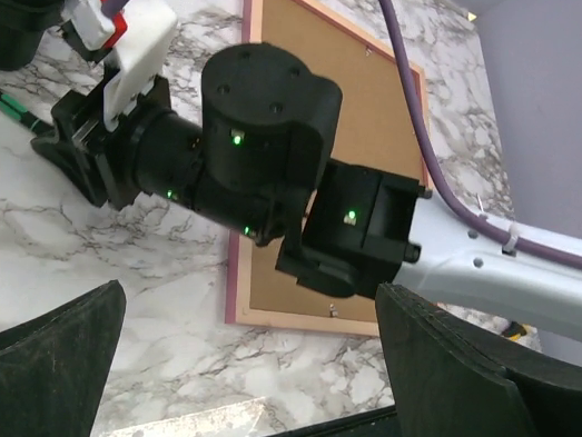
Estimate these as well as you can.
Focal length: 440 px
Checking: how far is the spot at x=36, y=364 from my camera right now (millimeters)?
88
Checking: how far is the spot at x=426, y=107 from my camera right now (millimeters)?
747
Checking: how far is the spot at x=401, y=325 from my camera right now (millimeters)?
122
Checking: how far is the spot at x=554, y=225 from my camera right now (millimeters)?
822
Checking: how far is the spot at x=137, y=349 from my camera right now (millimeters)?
359
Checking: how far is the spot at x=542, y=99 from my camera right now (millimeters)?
869
